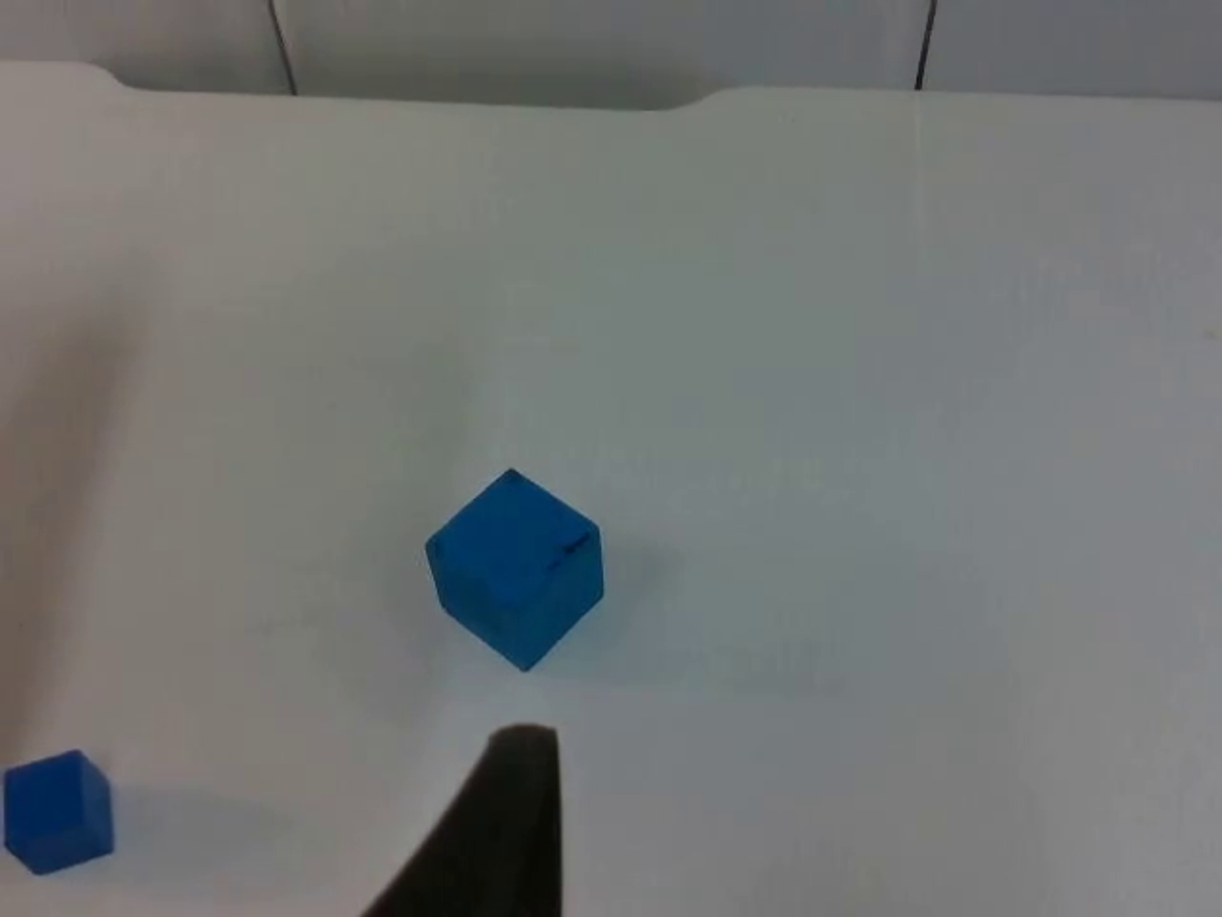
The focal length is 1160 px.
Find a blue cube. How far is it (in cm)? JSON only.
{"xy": [518, 566], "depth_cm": 44.2}
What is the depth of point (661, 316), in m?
0.60
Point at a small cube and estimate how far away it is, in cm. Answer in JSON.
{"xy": [56, 812], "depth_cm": 41.2}
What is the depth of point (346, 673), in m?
0.47
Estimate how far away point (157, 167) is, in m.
0.69
